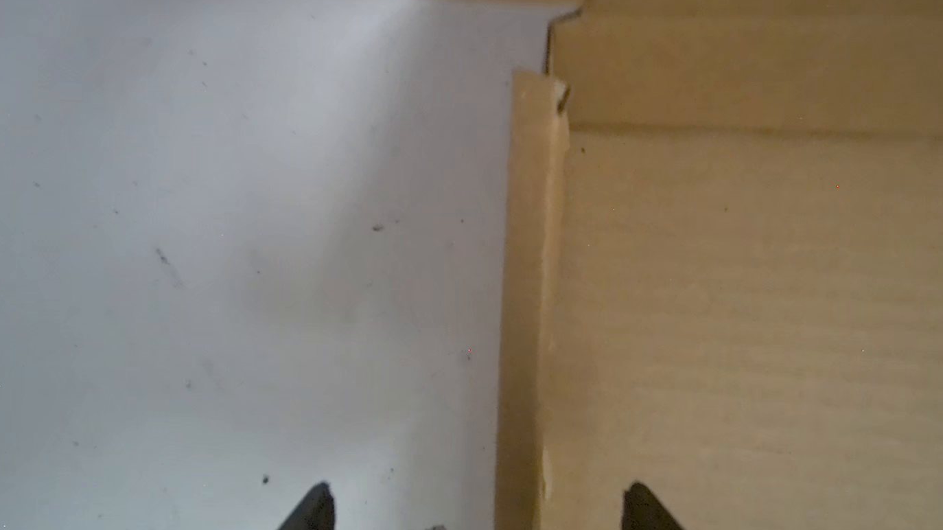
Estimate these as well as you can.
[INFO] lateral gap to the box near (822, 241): Right: 0.091 m.
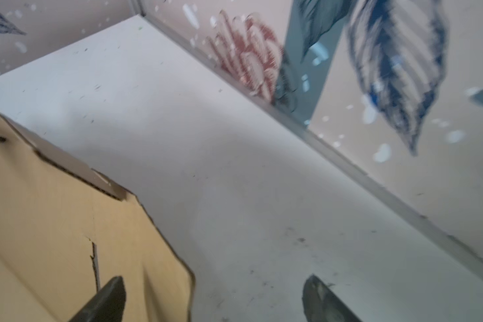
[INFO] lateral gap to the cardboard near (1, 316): Left: 0.252 m.
